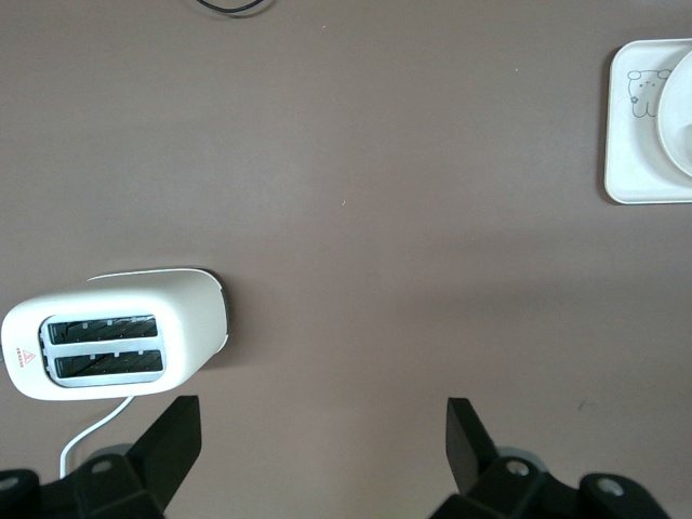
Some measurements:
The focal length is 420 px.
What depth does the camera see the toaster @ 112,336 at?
504 millimetres
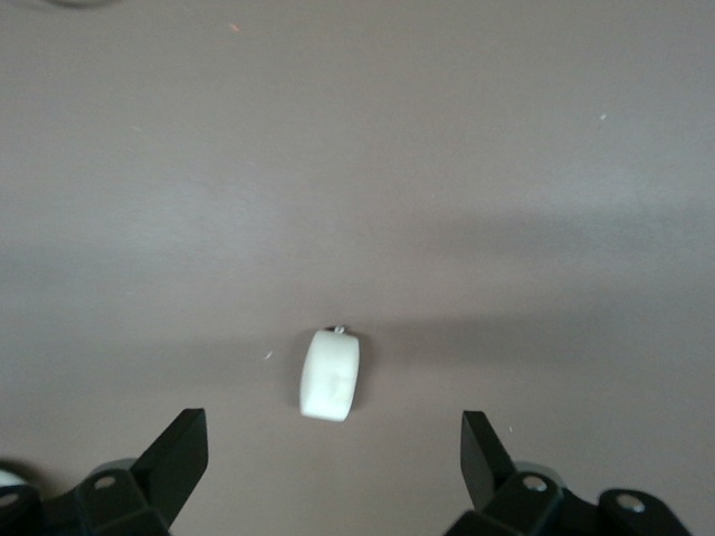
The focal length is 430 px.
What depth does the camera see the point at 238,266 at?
326 millimetres
